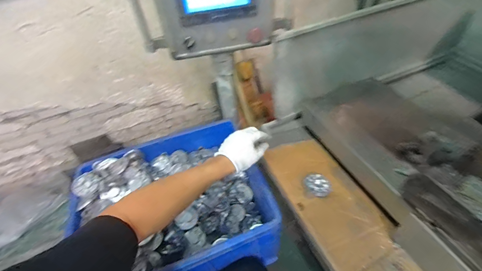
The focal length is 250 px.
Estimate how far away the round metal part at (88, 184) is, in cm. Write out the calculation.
Opposite edges: (72, 193), (99, 176)
True size ≈ 9.1 cm
Size in pixels = √((99 − 72)² + (193 − 176)²) = 32 px
Distance from the camera = focal length × true size ÷ size in pixels = 250 × 9.1 ÷ 32 = 71.1 cm
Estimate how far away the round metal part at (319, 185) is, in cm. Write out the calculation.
Opposite edges: (304, 185), (331, 185)
True size ≈ 6.4 cm
Size in pixels = 331 − 304 = 27 px
Distance from the camera = focal length × true size ÷ size in pixels = 250 × 6.4 ÷ 27 = 59.3 cm
